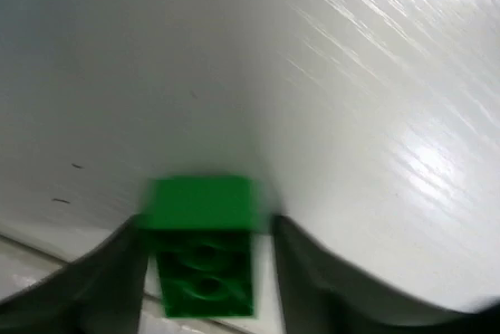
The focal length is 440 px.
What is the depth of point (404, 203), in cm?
14.0
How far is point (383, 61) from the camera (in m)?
0.108
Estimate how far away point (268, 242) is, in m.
0.153
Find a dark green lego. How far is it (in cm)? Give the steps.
Position in the image: (199, 220)
Edges: (150, 247), (250, 247)
Span in pixels = 250 - 150 = 100 px
Physical span: about 2.9 cm
Depth = focal length * physical span / span in pixels = 440 * 2.9 / 100 = 12.8 cm
